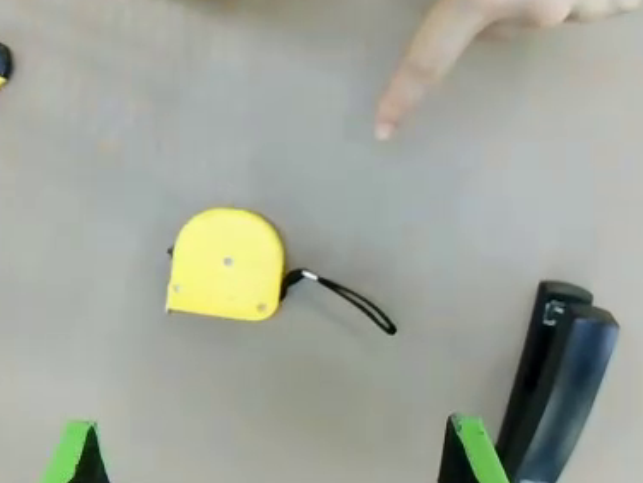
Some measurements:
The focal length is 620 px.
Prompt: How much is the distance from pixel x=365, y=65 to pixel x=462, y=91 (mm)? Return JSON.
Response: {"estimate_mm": 55}

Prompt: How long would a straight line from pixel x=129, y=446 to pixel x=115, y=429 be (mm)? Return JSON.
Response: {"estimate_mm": 13}

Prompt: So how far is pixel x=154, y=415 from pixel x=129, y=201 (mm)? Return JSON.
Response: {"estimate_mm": 126}

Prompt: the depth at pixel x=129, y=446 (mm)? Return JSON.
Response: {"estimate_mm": 346}

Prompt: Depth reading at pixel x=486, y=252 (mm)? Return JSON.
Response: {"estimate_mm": 334}

